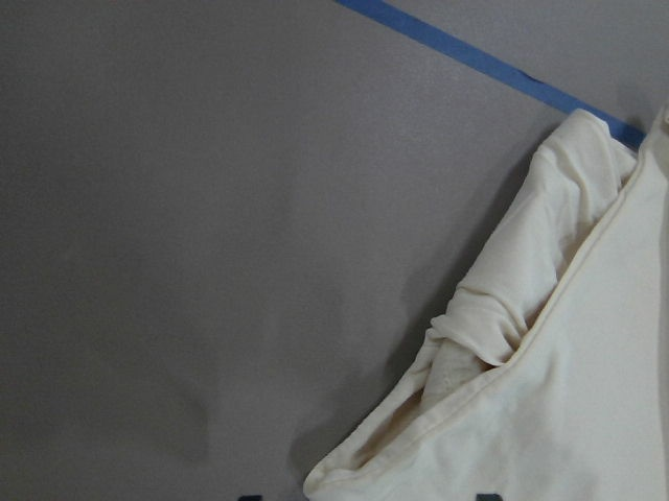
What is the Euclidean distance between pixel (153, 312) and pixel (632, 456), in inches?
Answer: About 8.5 in apart.
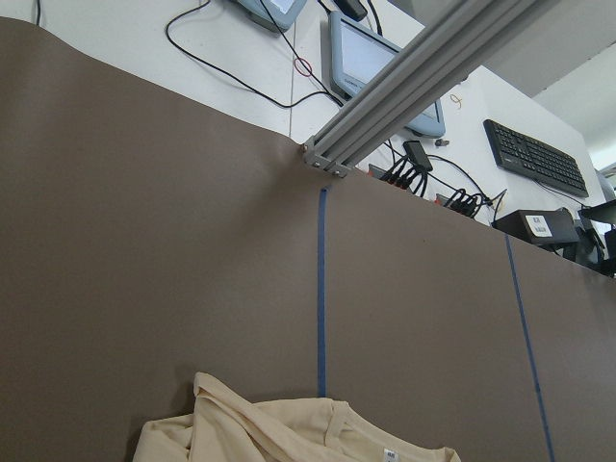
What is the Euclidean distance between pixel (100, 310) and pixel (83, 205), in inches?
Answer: About 3.9 in apart.
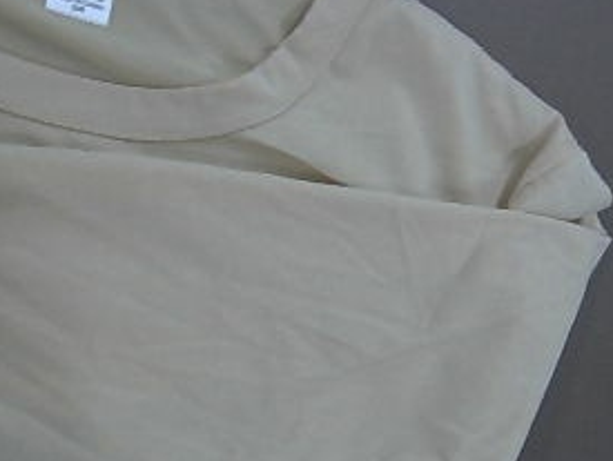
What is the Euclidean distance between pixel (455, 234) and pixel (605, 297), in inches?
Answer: About 3.2 in apart.
